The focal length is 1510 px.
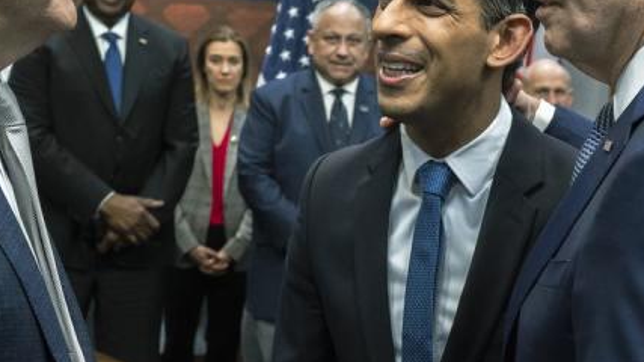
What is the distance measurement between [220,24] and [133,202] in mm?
2193

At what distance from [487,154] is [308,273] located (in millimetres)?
305

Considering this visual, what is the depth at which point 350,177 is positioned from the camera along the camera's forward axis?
7.17 feet

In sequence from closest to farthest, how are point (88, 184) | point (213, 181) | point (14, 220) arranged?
point (14, 220) → point (88, 184) → point (213, 181)

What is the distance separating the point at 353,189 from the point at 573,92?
15.3 feet

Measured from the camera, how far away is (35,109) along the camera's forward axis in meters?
5.12

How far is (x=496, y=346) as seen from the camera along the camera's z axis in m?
1.98

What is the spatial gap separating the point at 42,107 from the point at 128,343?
2.81 ft

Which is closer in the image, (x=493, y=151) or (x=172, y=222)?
(x=493, y=151)

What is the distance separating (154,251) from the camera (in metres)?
5.24

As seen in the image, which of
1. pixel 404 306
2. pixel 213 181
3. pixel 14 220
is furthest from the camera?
pixel 213 181

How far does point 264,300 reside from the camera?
18.2 feet

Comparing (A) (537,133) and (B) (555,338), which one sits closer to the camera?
(B) (555,338)

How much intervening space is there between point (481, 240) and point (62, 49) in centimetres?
331

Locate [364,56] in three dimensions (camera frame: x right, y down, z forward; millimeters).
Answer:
(165, -488, 5951)

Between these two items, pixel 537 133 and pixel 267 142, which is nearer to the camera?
pixel 537 133

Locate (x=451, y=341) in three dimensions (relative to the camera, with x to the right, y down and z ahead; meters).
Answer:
(0.17, 0.21, 1.98)

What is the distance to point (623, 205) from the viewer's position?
145cm

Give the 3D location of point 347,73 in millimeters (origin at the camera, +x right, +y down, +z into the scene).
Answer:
(98, -414, 5830)

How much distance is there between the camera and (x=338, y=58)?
5803 mm

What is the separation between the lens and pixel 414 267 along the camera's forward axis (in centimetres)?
207

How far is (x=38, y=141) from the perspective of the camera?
5.06 m

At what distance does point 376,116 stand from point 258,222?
0.63m
